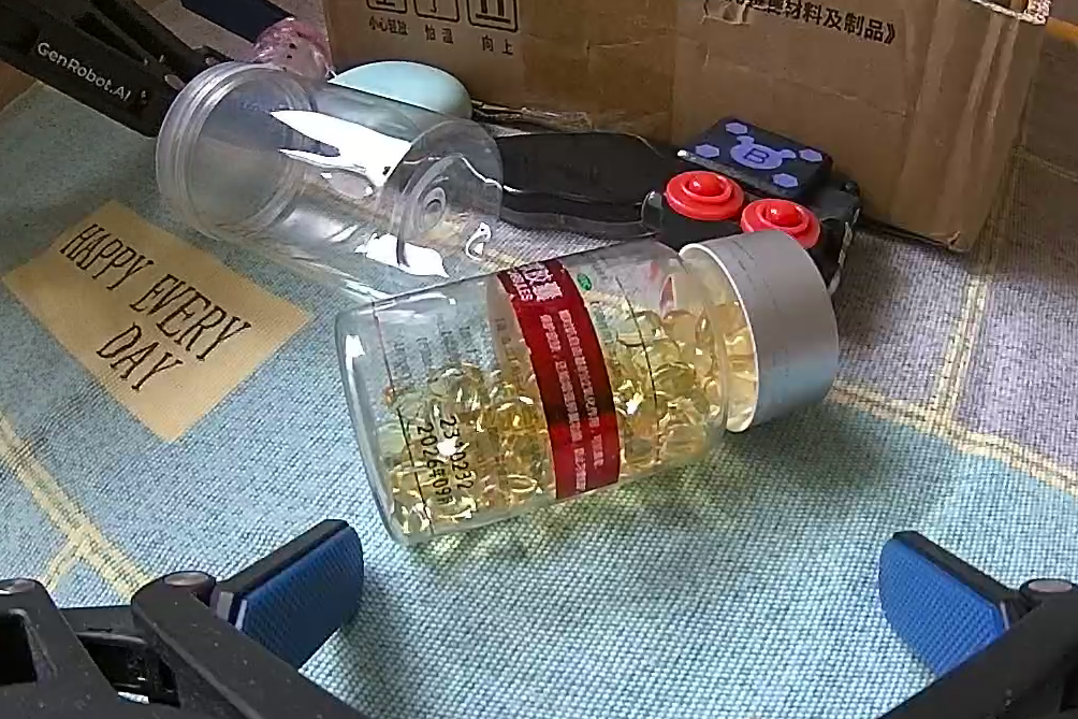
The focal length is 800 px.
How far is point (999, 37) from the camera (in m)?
0.168
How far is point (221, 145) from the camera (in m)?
0.186
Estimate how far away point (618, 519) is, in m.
0.159
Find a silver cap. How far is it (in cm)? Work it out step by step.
Position in the image: (787, 329)
Edges: (744, 233), (792, 410)
Size in the image = √((792 − 744)² + (410 − 233)²) = 183 px
Actual size ≈ 3.6 cm
Depth = focal length × actual size / size in the image = 800 × 3.6 / 183 = 15.7 cm
